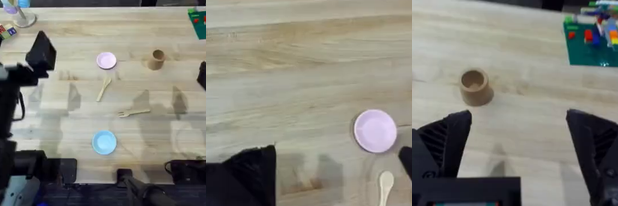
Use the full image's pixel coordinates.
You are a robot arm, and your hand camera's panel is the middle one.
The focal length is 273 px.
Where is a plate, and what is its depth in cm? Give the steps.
Pixel: (374, 129)
Opposite edges: (351, 131), (397, 131)
Size in the image = 397 − 351 = 46 px
Actual size ≈ 7.0 cm
Distance from the camera = focal length × actual size / size in the image = 273 × 7.0 / 46 = 41.5 cm
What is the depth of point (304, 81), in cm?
40.6
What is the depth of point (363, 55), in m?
0.434
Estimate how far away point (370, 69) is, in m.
0.429
